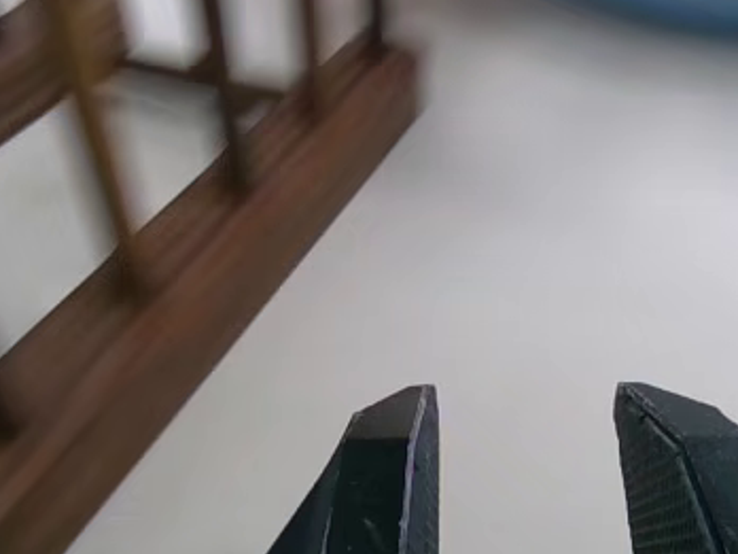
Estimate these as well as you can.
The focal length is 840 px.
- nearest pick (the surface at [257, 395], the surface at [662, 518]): the surface at [662, 518]
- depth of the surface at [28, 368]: 15 cm
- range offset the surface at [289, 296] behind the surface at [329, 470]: 12 cm
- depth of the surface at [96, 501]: 15 cm
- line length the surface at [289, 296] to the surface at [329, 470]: 12 cm
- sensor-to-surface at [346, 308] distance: 19 cm
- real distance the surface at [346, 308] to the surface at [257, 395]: 3 cm
